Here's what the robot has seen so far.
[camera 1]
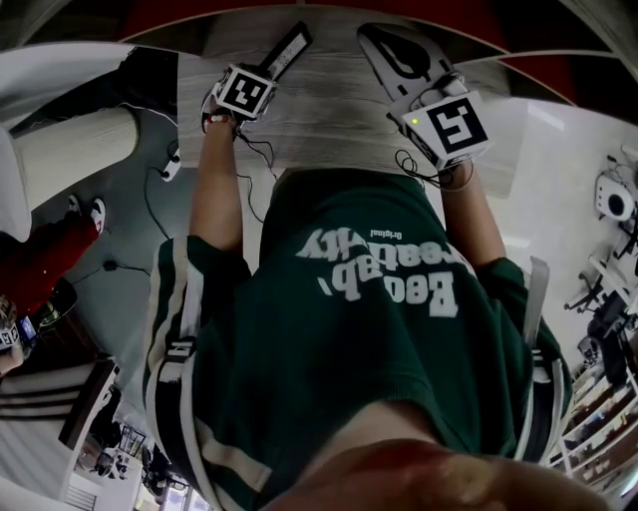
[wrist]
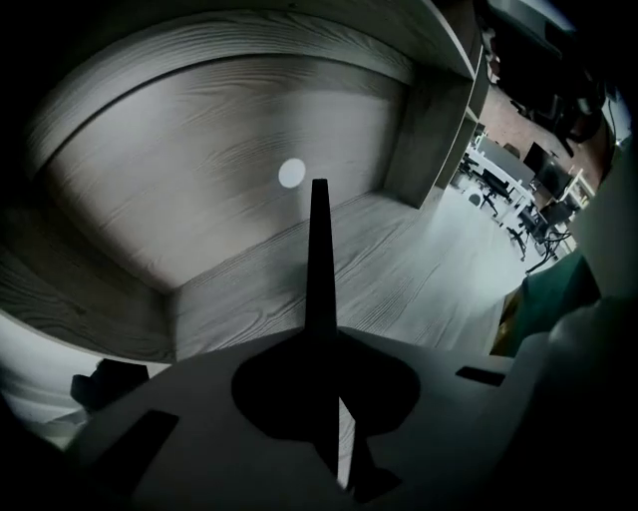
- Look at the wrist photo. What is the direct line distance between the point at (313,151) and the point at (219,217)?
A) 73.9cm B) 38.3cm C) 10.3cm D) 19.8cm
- D) 19.8cm
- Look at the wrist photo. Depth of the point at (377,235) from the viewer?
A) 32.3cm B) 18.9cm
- A) 32.3cm
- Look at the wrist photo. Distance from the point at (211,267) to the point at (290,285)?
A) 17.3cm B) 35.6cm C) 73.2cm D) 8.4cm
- A) 17.3cm
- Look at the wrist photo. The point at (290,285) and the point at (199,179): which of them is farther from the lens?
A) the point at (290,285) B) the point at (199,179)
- A) the point at (290,285)
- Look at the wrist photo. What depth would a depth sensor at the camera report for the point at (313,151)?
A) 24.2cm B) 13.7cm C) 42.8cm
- A) 24.2cm
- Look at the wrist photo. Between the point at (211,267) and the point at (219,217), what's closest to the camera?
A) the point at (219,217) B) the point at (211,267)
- A) the point at (219,217)
